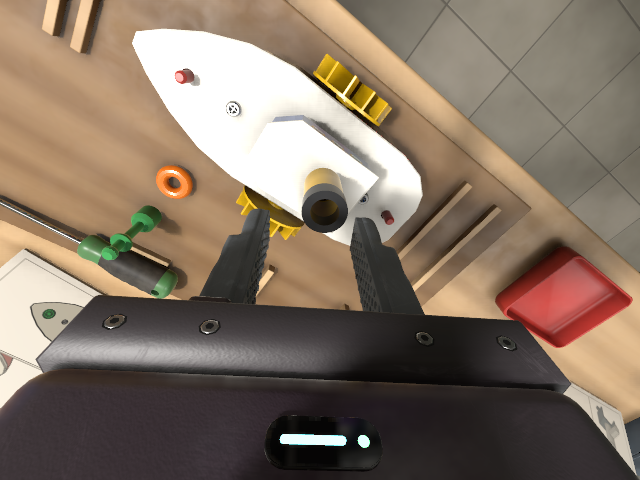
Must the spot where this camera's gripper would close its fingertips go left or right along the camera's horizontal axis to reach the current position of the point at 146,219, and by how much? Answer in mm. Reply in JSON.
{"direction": "left", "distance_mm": 167}

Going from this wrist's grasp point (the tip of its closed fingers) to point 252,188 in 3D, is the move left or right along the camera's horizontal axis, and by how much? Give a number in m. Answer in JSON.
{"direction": "left", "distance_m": 0.052}

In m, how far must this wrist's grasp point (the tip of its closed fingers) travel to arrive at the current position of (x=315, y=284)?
0.216

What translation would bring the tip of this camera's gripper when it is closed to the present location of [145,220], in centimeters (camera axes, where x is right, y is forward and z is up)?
(-16.7, 13.3, 1.4)

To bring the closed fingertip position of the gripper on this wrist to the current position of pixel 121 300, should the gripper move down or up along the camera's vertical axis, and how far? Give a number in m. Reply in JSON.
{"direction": "down", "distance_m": 0.020}

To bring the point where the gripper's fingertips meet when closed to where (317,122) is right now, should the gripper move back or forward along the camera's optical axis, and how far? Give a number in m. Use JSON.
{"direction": "forward", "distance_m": 0.064}

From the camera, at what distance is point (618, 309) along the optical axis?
1.277 ft

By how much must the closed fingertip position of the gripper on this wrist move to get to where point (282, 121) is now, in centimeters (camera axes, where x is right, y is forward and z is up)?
(-1.9, 3.0, 7.1)

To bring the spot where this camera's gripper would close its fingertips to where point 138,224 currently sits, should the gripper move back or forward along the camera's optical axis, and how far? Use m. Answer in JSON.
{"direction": "forward", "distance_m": 0.129}

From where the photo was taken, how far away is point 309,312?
76mm

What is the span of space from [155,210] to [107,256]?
76 millimetres

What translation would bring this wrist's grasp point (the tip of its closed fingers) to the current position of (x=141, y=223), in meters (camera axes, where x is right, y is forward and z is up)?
(-0.171, 0.133, 0.011)

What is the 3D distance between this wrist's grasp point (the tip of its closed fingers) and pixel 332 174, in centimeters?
5.3

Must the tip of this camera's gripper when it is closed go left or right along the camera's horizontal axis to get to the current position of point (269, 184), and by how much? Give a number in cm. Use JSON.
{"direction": "left", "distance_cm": 3.1}

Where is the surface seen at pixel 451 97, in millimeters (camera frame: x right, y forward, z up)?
(442, 1014, 479)

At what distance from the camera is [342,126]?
0.229m

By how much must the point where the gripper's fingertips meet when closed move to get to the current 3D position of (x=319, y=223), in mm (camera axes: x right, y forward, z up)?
(4, 17, 4)

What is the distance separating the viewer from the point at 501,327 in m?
0.079
